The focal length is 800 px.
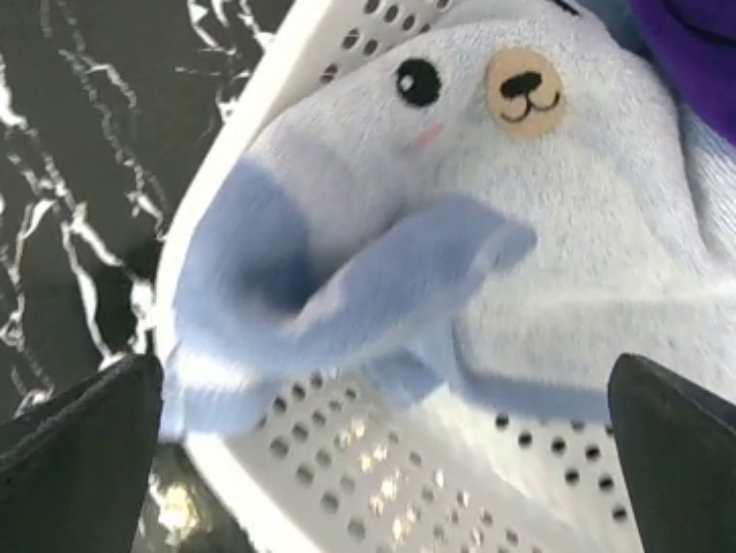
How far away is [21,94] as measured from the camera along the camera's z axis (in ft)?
1.142

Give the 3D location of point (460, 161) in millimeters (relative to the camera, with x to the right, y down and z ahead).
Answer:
(28, -34, 237)

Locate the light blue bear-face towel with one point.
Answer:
(547,242)

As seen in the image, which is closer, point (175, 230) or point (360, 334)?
point (360, 334)

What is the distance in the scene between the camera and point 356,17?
0.222 m

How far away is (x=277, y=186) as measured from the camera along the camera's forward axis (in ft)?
0.673

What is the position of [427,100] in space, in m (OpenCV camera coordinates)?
(0.017, -0.048, 0.218)

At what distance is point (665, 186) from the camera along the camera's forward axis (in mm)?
229

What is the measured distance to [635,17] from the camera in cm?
21.8

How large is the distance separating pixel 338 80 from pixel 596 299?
0.376ft

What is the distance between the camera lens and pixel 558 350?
0.277 metres

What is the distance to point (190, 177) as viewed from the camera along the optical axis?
0.327 m

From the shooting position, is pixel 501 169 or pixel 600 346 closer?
pixel 501 169

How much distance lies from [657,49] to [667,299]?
0.274ft

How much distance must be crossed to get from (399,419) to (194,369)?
106 millimetres

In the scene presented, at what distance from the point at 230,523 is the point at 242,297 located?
183 millimetres

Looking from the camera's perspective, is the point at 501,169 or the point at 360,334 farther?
the point at 501,169

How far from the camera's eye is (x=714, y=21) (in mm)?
213
